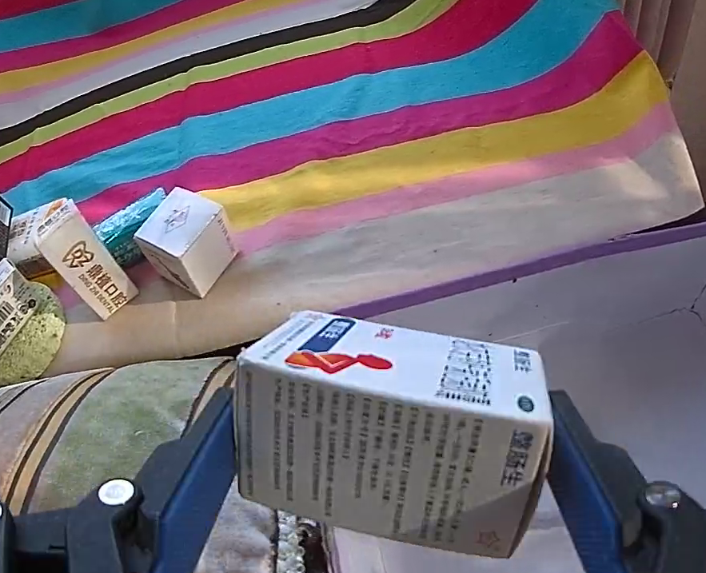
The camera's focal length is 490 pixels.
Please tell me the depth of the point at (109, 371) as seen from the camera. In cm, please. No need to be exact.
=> 24 centimeters
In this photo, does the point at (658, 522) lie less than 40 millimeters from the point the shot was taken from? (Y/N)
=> N
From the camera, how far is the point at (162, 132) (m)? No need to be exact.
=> 0.40 meters
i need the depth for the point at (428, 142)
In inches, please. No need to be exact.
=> 13 inches
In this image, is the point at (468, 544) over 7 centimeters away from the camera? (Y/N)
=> Y
